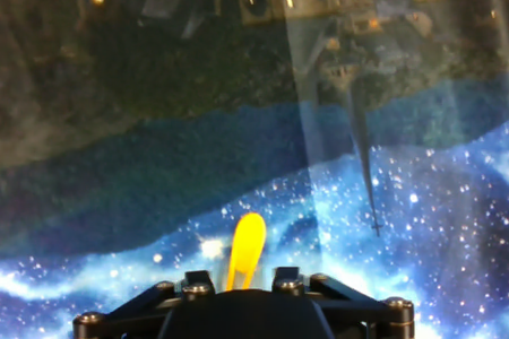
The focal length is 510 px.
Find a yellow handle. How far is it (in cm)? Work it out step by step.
Position in the image: (250, 233)
Opposite edges: (232, 249), (259, 256)
Span in pixels = sqrt((259 - 232)^2 + (256 - 249)^2) = 28 px
True span: about 1.6 cm
Distance = focal length * true span / span in pixels = 510 * 1.6 / 28 = 29.1 cm
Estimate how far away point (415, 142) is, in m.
0.299
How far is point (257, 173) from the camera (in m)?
0.289
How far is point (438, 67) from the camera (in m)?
0.302
